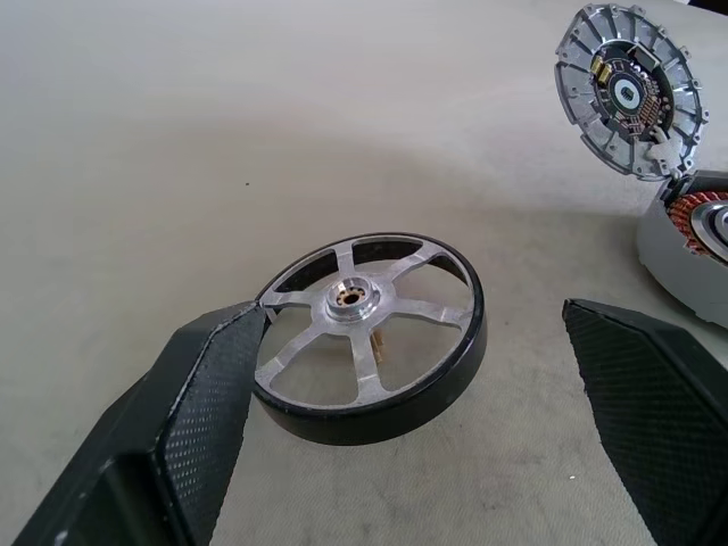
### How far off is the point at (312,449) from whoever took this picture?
13.2 centimeters

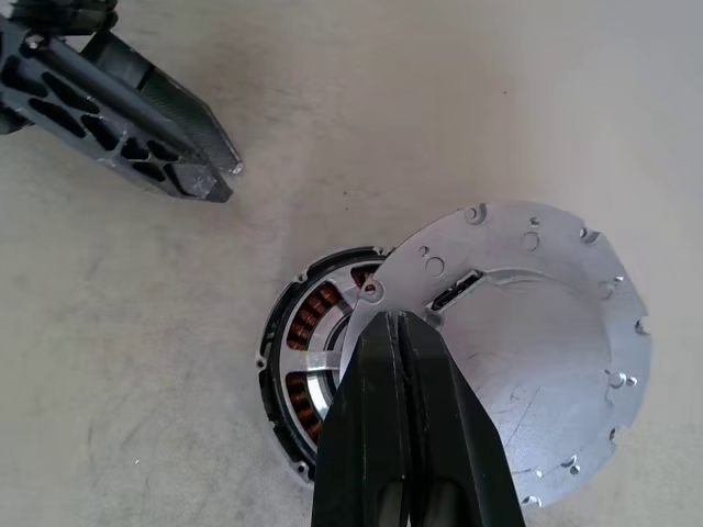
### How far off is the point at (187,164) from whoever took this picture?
15.2 centimeters

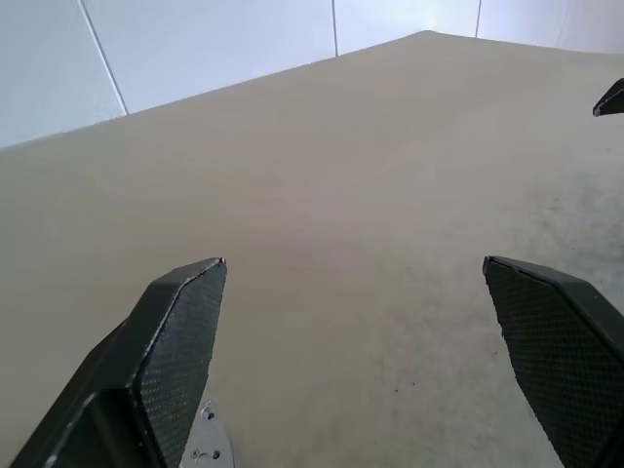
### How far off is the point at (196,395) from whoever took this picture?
8.0 centimeters

